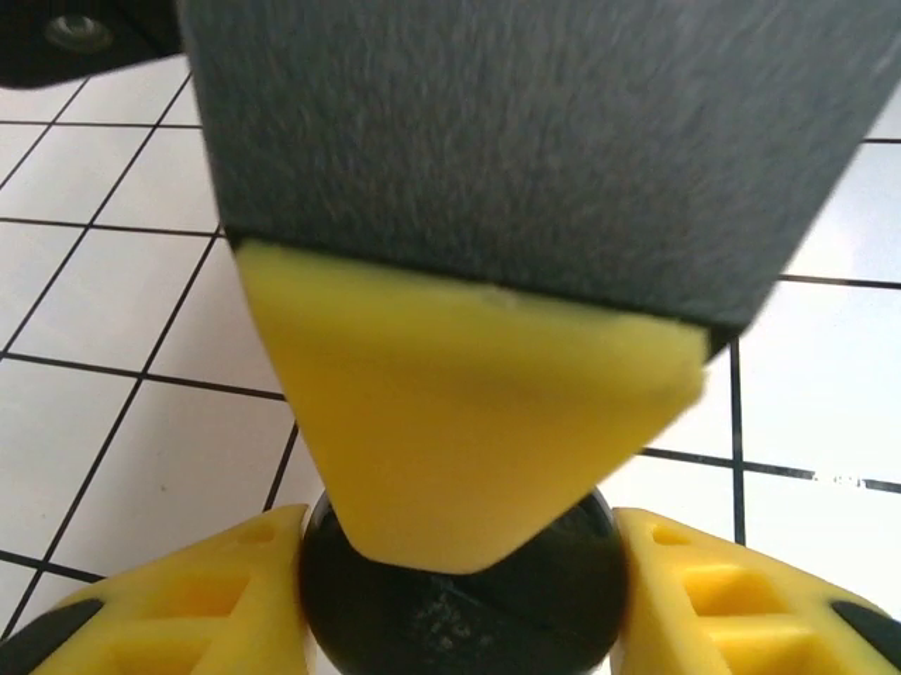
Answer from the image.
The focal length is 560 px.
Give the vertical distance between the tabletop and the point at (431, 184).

Relative to the tabletop, the height of the point at (431, 184) is 218 mm.

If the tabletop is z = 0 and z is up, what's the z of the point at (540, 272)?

Relative to the tabletop, the height of the point at (540, 272) is 213 mm.

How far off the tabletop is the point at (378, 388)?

The point at (378, 388) is 206 mm above the tabletop.

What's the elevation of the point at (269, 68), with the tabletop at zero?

Measured up from the tabletop, the point at (269, 68) is at 225 mm.

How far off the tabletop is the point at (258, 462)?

Relative to the tabletop, the height of the point at (258, 462) is 0 mm.

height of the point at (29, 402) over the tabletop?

Measured up from the tabletop, the point at (29, 402) is at 0 mm.

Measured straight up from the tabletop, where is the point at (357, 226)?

Relative to the tabletop, the height of the point at (357, 226) is 217 mm.

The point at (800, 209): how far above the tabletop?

Relative to the tabletop, the height of the point at (800, 209) is 214 mm.

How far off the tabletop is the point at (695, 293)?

Relative to the tabletop, the height of the point at (695, 293) is 210 mm.

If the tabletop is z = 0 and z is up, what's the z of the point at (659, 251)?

The point at (659, 251) is 213 mm above the tabletop.

